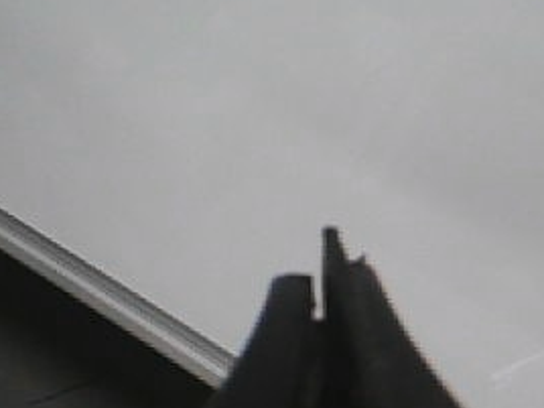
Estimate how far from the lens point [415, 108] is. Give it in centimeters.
Approx. 37.8 cm
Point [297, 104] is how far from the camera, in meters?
Approx. 0.404 m
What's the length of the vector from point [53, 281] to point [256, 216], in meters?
Approx. 0.121 m
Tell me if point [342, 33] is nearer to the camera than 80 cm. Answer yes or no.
Yes
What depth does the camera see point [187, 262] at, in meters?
Approx. 0.454 m
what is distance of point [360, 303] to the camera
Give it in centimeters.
Approx. 10.4 cm
